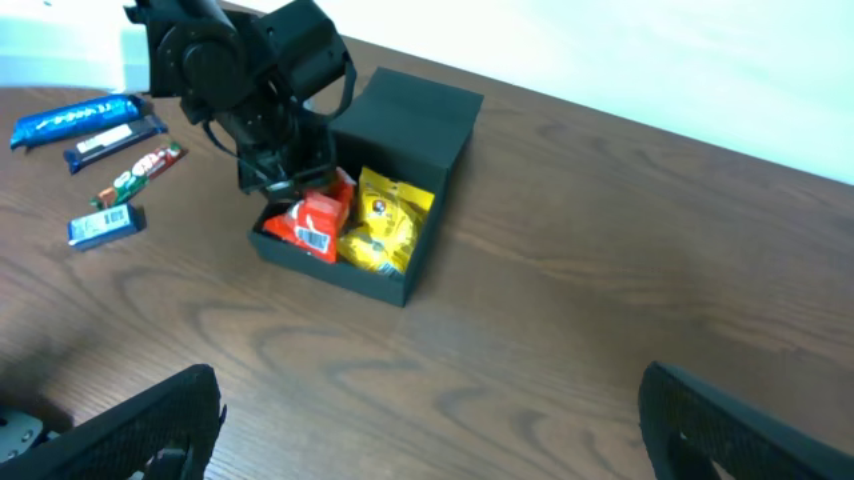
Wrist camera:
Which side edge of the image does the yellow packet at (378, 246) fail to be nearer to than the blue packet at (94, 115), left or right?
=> left
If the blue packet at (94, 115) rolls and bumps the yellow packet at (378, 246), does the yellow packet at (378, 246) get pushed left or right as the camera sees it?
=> right
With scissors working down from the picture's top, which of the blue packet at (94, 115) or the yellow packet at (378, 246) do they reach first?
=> the blue packet
